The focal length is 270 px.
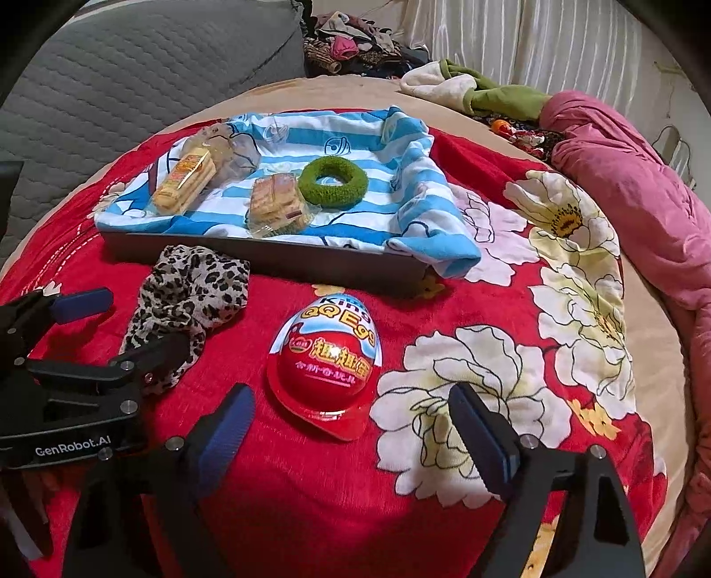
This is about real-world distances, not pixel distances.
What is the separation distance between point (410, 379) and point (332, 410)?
1.81 inches

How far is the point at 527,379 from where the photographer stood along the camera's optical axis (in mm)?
123

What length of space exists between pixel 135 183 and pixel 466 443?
36.5cm

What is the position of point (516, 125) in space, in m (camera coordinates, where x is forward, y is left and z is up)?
(0.519, -0.447, 0.508)

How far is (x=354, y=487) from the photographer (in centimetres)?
10.3

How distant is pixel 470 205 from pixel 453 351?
0.18 meters

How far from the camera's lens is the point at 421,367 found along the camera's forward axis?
0.14 m

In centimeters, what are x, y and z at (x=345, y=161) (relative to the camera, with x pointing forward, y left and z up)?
(25.5, 0.8, 15.6)

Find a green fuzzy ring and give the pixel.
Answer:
(333, 182)

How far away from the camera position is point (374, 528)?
9.4 centimetres

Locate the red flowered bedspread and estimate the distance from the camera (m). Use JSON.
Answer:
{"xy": [444, 511], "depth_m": 0.095}

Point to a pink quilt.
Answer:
(631, 186)

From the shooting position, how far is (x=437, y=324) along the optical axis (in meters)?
0.16

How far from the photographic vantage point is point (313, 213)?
22.9cm

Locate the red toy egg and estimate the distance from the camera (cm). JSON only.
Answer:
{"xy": [329, 364], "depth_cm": 11.0}

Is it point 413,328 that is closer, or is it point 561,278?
point 413,328

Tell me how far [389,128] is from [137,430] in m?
0.35

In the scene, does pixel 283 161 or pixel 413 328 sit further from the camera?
pixel 283 161

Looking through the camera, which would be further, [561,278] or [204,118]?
[204,118]

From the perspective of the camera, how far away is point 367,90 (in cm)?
74.3

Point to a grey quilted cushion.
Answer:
[133,66]

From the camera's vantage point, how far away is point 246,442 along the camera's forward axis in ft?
0.37

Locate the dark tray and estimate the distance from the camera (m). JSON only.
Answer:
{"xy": [266, 260], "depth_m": 0.172}
